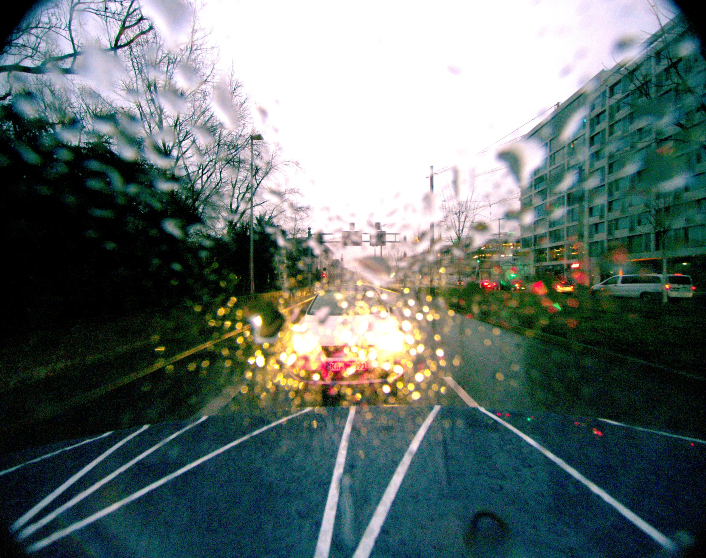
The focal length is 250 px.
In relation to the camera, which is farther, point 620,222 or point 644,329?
point 620,222

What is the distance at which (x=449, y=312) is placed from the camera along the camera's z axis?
37.8 ft

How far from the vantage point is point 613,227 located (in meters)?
36.1

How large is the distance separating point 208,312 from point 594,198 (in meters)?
54.6

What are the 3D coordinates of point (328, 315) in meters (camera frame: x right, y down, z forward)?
(-0.59, 0.77, 5.61)

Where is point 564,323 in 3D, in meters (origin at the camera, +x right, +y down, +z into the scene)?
(6.90, 1.36, 8.13)

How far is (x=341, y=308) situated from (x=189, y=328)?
4.31 m

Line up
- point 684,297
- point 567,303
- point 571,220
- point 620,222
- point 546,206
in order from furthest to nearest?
point 546,206 → point 571,220 → point 620,222 → point 684,297 → point 567,303

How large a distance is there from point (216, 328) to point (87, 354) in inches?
157

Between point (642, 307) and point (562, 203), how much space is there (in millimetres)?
46989

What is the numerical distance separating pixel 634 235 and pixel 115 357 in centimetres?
5229

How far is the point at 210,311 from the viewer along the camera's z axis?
7.93m

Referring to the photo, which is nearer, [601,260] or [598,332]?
[598,332]

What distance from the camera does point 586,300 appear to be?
15.6 m

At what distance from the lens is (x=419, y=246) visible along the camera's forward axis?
2364 cm

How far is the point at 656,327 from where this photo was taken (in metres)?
7.14

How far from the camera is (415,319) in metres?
9.95

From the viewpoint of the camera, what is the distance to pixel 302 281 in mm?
33991

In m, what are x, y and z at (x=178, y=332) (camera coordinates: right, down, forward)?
(-4.59, 1.33, 6.49)

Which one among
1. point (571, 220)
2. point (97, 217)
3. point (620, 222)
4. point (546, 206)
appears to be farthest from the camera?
point (546, 206)

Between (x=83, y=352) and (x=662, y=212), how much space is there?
2479 centimetres

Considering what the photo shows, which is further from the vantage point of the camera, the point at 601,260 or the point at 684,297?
the point at 601,260

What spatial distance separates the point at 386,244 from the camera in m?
29.1
